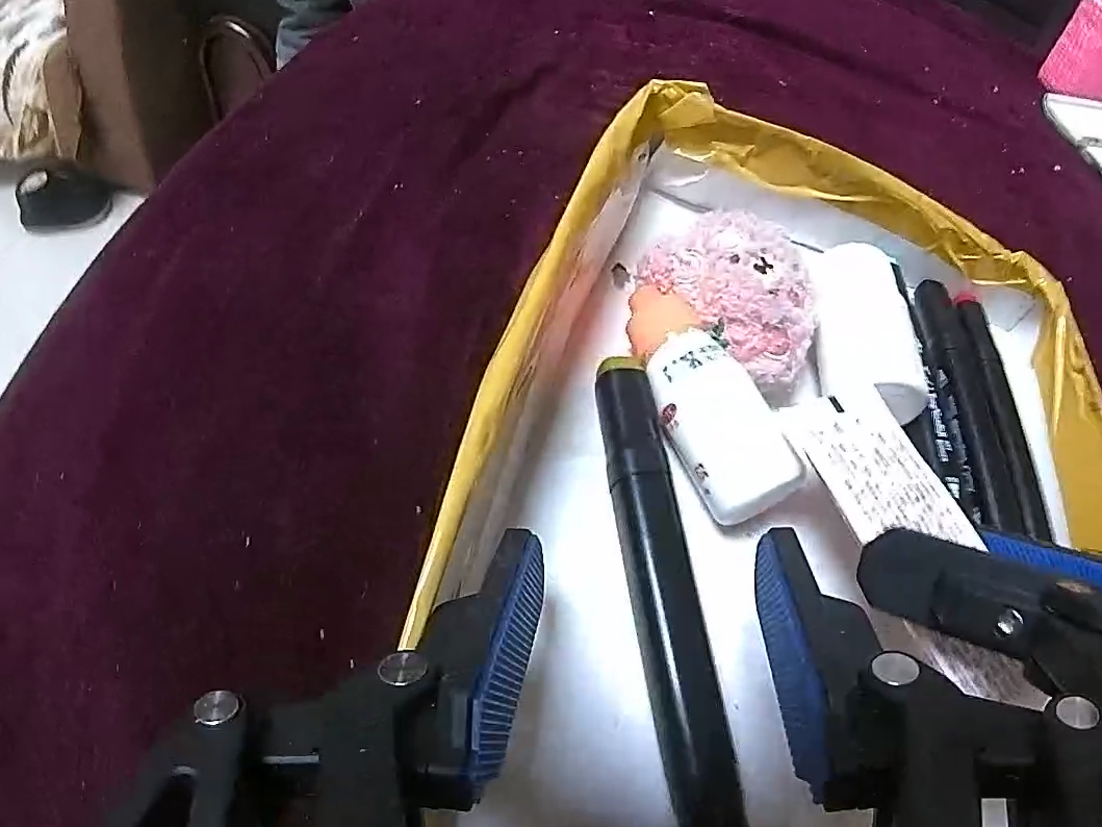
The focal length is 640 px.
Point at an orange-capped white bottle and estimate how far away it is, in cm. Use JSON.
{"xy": [714, 432], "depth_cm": 15.6}
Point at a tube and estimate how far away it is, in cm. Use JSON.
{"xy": [891, 484], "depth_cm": 14.2}
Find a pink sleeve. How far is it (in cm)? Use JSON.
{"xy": [1099, 36], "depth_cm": 42.7}
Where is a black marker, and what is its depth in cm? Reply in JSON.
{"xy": [672, 620], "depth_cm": 13.5}
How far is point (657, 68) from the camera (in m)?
0.291
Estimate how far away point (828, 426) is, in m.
0.150
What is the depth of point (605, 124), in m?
0.249
